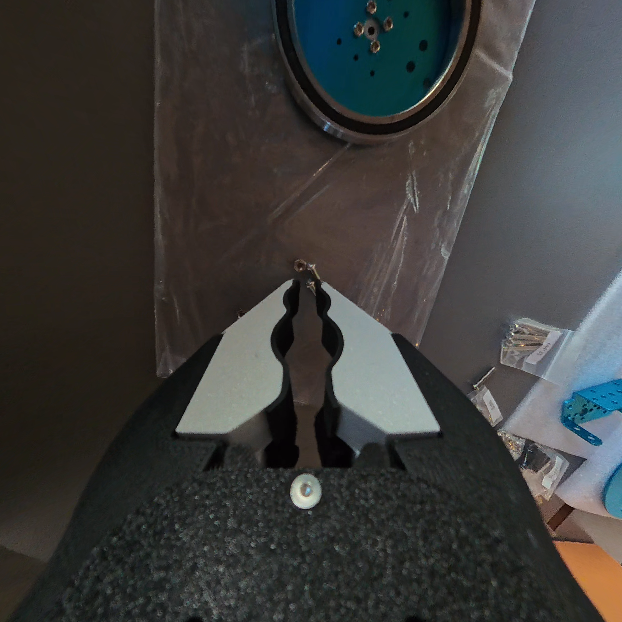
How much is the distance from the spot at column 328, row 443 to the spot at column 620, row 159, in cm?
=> 27.0
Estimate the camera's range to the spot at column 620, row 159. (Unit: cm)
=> 16.4
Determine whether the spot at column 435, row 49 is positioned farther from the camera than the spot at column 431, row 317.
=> nope
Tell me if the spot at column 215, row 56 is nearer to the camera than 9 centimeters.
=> nope
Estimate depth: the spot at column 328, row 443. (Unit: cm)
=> 20.2
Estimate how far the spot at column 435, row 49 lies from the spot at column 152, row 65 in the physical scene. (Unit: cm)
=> 13.5
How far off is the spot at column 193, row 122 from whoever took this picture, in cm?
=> 12.8
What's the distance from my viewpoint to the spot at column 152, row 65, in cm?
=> 11.9
